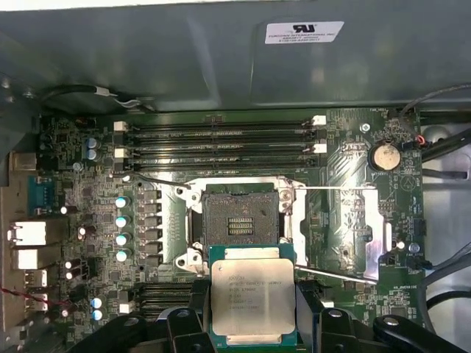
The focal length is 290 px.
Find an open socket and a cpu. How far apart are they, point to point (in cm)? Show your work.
Open socket: at (242, 220), depth ≈ 22.6 cm
Cpu: at (252, 293), depth ≈ 14.9 cm
Gap in the image plane ≈ 2.7 cm
Depth gap = 22.6 - 14.9 = 7.7 cm
Distance = sqrt(gap in the image plane^2 + depth gap^2) = sqrt(2.7^2 + 7.7^2) = 8.2 cm
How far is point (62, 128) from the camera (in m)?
0.233
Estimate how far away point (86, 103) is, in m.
0.205
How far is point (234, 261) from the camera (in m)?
0.153
